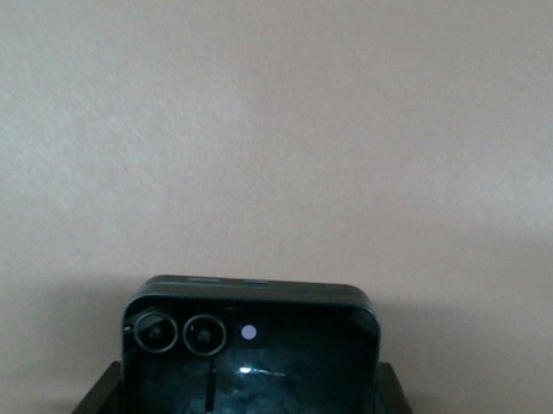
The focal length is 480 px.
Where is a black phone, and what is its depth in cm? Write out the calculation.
Position in the image: (248, 374)
Edges: (123, 382), (375, 382)
Apparent size = 375 - 123 = 252 px
Physical size: about 7.0 cm
Depth = focal length * physical size / apparent size = 480 * 7.0 / 252 = 13.3 cm
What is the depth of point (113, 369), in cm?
14.7
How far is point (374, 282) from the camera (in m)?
0.18
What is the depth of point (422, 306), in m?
0.19
